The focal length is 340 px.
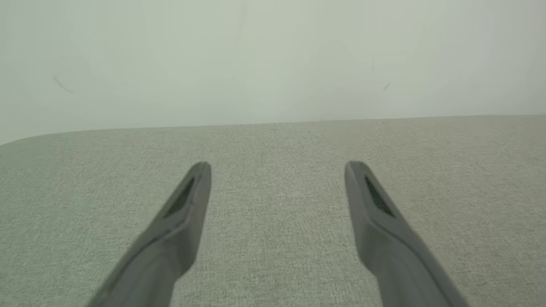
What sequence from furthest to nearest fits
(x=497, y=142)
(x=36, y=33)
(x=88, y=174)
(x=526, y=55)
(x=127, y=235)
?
1. (x=526, y=55)
2. (x=36, y=33)
3. (x=497, y=142)
4. (x=88, y=174)
5. (x=127, y=235)

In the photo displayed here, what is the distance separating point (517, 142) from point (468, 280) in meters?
0.255

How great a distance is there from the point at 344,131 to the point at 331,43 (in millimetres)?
208

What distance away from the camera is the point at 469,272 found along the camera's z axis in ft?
0.748

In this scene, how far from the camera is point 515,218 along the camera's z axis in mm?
271

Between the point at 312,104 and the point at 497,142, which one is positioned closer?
the point at 497,142

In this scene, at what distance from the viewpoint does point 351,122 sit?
45.0 centimetres

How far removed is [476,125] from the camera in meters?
0.443

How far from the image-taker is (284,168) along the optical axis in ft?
1.095

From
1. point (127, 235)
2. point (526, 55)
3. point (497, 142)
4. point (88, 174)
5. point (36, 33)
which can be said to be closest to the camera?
point (127, 235)

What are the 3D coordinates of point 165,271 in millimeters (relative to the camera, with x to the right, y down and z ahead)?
(-24, 27, 77)

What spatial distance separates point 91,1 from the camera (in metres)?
0.497

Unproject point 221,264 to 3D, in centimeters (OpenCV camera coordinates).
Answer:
(-3.5, 7.6, 23.3)

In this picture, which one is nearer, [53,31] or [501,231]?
[501,231]

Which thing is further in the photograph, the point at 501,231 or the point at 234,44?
the point at 234,44

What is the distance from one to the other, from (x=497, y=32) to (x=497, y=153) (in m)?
0.332

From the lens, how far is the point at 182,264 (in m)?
0.084

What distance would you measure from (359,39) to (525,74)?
13.12 inches

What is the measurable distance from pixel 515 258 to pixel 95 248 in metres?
0.302

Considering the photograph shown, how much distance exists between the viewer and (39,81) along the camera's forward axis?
0.542 meters

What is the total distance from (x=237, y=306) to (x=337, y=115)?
0.461 m

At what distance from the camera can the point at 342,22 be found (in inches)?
21.43

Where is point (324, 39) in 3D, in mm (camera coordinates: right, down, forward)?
(86, -191, 554)
